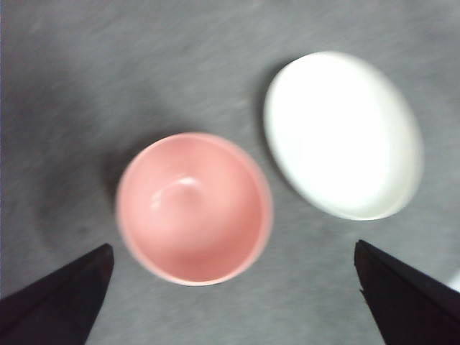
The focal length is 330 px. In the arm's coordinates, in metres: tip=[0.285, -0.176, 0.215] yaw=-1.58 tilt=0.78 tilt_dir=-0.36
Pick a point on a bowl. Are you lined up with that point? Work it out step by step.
Bowl: at (195, 210)
Spot straight below the gripper: (178, 275)
Error right in the picture ≈ 0.018 m
Error up in the picture ≈ 0.061 m
Picture right, in the arm's axes = (cos(yaw), sin(yaw)) = (cos(-1.58), sin(-1.58)) = (-0.009, -1.000)
Picture up, in the arm's axes = (-sin(yaw), cos(yaw)) = (1.000, -0.009)
Move = error right * picture right + error up * picture up = 0.018 * (-0.009, -1.000) + 0.061 * (1.000, -0.009) = (0.061, -0.019) m
Target = tip + move = (0.285, -0.176) + (0.061, -0.019) = (0.346, -0.195) m
Distance to move = sqrt(0.061^2 + (-0.019)^2) = 0.064 m
Lined up (within 0.02 m)? 0.064 >= 0.02, so no
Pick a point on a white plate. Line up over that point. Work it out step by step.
White plate: at (343, 138)
Spot straight below the gripper: (178, 275)
Error right in the picture ≈ 0.195 m
Error up in the picture ≈ 0.162 m
Picture right, in the arm's axes = (cos(yaw), sin(yaw)) = (cos(-1.58), sin(-1.58)) = (-0.009, -1.000)
Picture up, in the arm's axes = (-sin(yaw), cos(yaw)) = (1.000, -0.009)
Move = error right * picture right + error up * picture up = 0.195 * (-0.009, -1.000) + 0.162 * (1.000, -0.009) = (0.160, -0.196) m
Target = tip + move = (0.285, -0.176) + (0.160, -0.196) = (0.445, -0.372) m
Distance to move = sqrt(0.160^2 + (-0.196)^2) = 0.253 m
Lined up already (within 0.02 m)? 0.253 >= 0.02, so no
